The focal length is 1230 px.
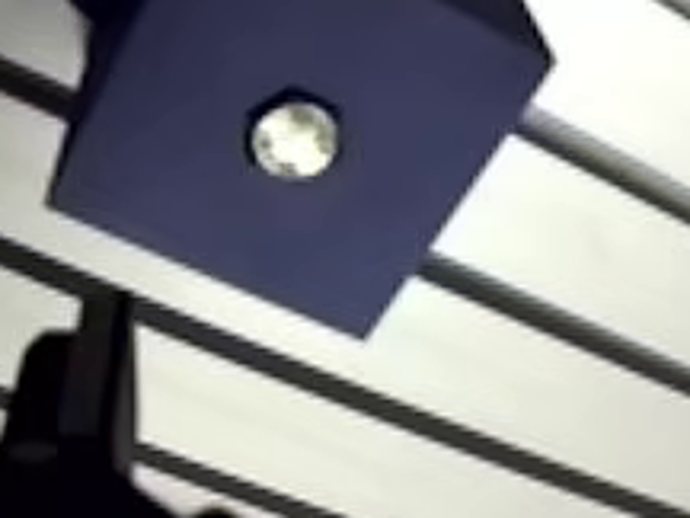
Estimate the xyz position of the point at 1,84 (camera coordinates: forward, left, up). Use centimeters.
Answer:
(30.3, 8.8, 4.4)

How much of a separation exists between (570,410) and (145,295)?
134mm

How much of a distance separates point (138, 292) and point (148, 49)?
0.129 m

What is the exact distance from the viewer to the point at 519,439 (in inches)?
14.88

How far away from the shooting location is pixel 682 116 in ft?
1.044

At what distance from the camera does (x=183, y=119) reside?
230 millimetres

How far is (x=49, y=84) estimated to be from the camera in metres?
0.309

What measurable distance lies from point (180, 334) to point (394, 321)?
61 millimetres

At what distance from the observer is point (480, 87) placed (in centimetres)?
23.1

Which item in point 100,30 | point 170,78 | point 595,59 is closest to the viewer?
point 170,78

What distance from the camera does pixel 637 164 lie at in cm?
33.5

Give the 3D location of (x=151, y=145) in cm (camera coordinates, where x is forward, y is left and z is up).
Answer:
(23.3, 3.7, 2.2)

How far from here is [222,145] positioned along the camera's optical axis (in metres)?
0.234

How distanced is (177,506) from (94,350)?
251 mm

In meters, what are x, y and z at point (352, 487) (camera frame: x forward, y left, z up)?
(0.385, -0.003, -0.072)

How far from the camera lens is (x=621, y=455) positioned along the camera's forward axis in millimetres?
385

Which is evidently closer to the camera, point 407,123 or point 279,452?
point 407,123

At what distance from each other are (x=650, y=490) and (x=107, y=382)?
0.293 m

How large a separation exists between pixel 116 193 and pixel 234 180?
0.023 m

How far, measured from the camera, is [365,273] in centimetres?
25.3

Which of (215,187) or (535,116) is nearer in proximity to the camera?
(215,187)

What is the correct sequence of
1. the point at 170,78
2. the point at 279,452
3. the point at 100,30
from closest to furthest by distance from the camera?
1. the point at 170,78
2. the point at 100,30
3. the point at 279,452
